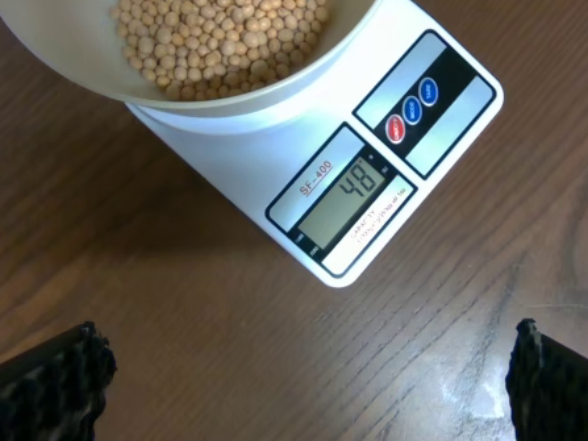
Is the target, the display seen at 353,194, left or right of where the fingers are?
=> Right
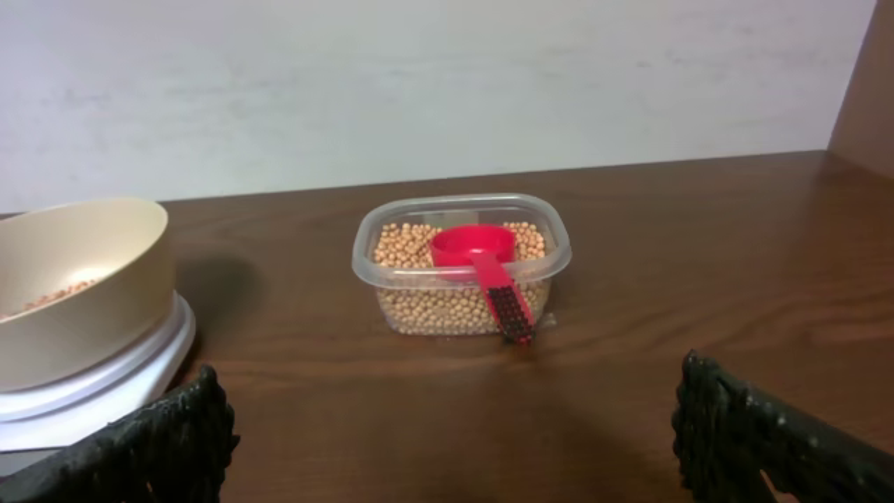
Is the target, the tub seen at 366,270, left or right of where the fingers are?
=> Left
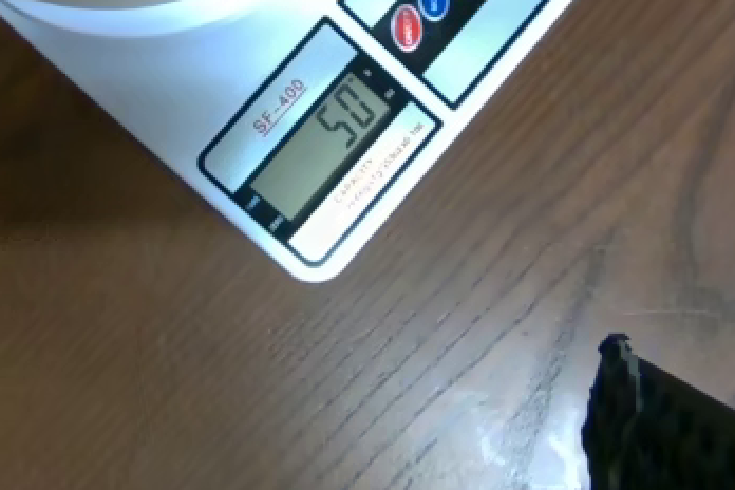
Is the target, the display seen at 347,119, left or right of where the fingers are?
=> Right
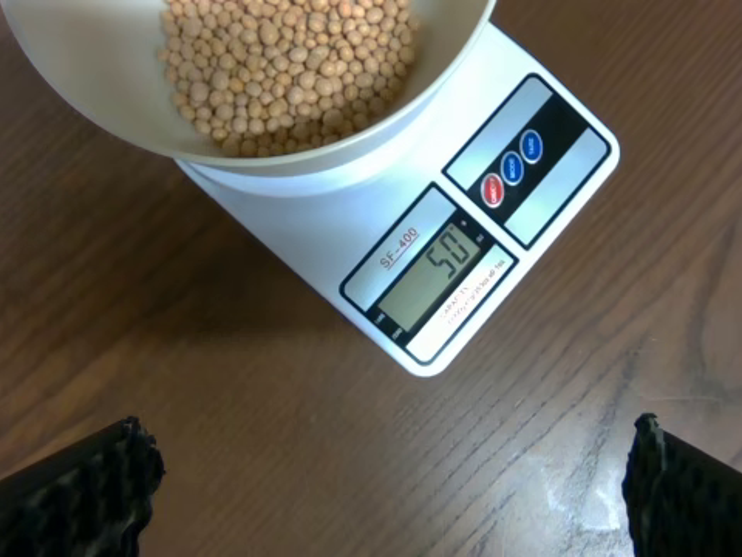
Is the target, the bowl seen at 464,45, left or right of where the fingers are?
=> Right
